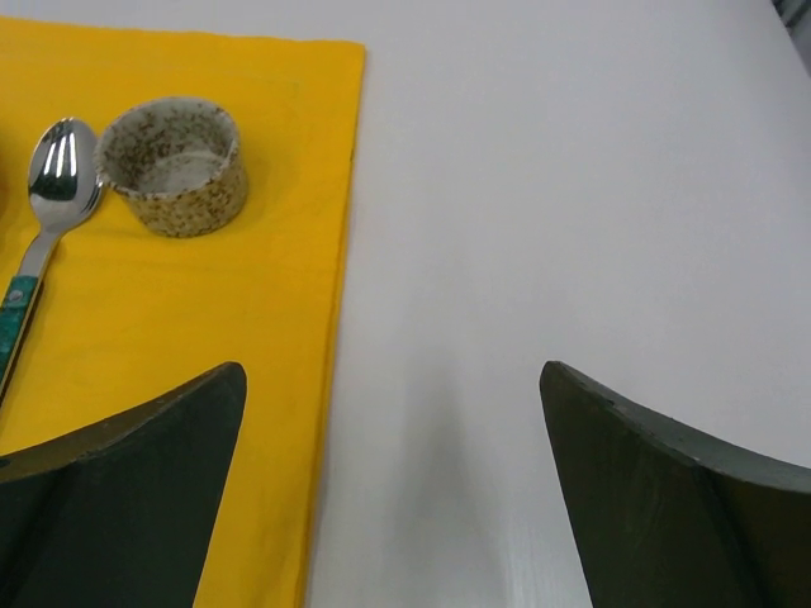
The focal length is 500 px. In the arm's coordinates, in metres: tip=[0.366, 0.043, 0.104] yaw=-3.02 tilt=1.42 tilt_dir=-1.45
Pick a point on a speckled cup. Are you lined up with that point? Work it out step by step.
Speckled cup: at (170, 155)
Where the gripper would land, going straight down: (389, 452)
Offset right in the picture ≈ -0.132 m
Offset up in the picture ≈ 0.166 m
Picture right, in the arm's axes = (cos(yaw), sin(yaw)) = (cos(-3.02), sin(-3.02)) = (-0.993, -0.121)
Picture up, in the arm's axes = (-sin(yaw), cos(yaw)) = (0.121, -0.993)
Move = offset right × picture right + offset up × picture up = -0.132 × (-0.993, -0.121) + 0.166 × (0.121, -0.993) = (0.151, -0.149) m
New position = tip + move = (0.366, 0.043) + (0.151, -0.149) = (0.517, -0.106) m
Length of the move = √(0.151² + (-0.149)²) = 0.212 m
Lined up (within 0.02 m)? 0.212 ≥ 0.02, so no
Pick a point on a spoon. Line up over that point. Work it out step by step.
Spoon: at (66, 190)
Where the gripper would land, going straight down: (389, 452)
Offset right in the picture ≈ -0.177 m
Offset up in the picture ≈ 0.130 m
Picture right, in the arm's axes = (cos(yaw), sin(yaw)) = (cos(-3.02), sin(-3.02)) = (-0.993, -0.121)
Picture up, in the arm's axes = (-sin(yaw), cos(yaw)) = (0.121, -0.993)
Move = offset right × picture right + offset up × picture up = -0.177 × (-0.993, -0.121) + 0.130 × (0.121, -0.993) = (0.191, -0.108) m
New position = tip + move = (0.366, 0.043) + (0.191, -0.108) = (0.557, -0.065) m
Length of the move = √(0.191² + (-0.108)²) = 0.219 m
Lined up to begin with (within 0.02 m)? 0.219 ≥ 0.02, so no
